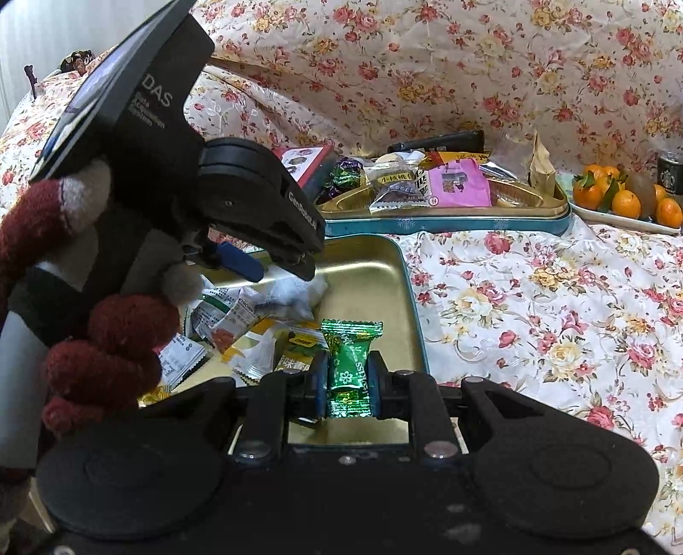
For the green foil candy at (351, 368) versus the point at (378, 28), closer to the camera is the green foil candy at (351, 368).
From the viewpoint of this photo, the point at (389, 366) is 8.5 in away.
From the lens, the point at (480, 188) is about 12.4 in away.
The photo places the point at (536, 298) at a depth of 9.2 in.
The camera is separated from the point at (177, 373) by 9.2 in.
